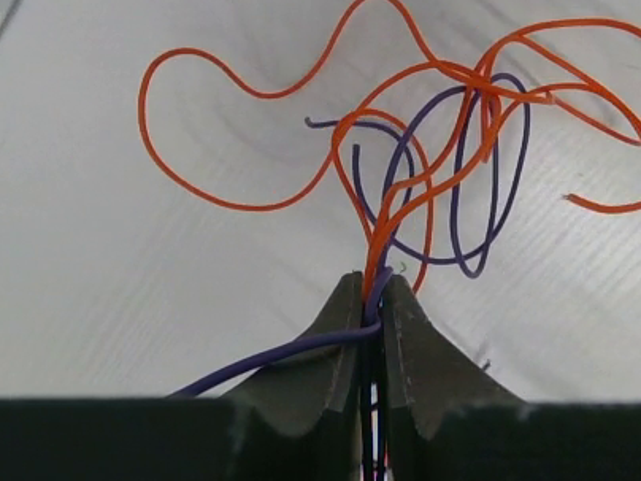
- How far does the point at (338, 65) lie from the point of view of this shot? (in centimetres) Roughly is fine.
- Around 22 cm.
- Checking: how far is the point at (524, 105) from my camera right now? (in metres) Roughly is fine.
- Around 0.21 m.
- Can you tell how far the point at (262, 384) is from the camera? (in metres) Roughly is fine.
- Around 0.08 m.
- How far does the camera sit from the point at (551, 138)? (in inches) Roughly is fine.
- Around 8 in.
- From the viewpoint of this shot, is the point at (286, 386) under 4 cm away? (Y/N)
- N.
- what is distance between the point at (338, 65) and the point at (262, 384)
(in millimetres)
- Around 153 mm.
